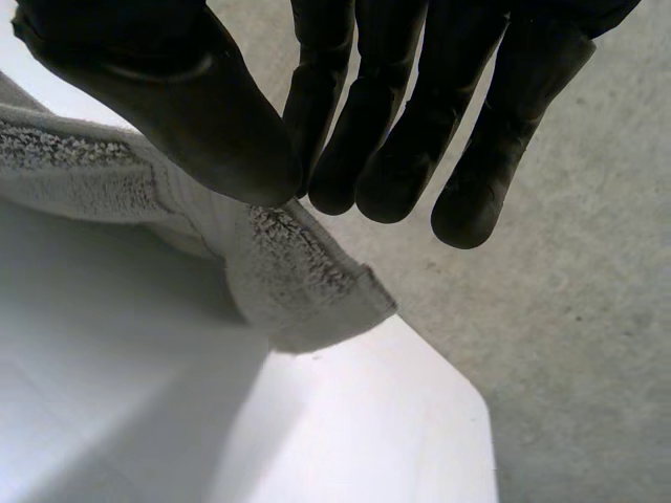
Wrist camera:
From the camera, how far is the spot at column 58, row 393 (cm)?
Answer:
26.5 cm
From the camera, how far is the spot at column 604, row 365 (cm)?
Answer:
67.1 cm
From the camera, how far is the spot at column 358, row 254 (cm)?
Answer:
75.7 cm
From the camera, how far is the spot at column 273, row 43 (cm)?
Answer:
72.2 cm
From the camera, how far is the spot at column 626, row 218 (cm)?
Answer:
61.8 cm
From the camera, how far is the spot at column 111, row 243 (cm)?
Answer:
39.7 cm
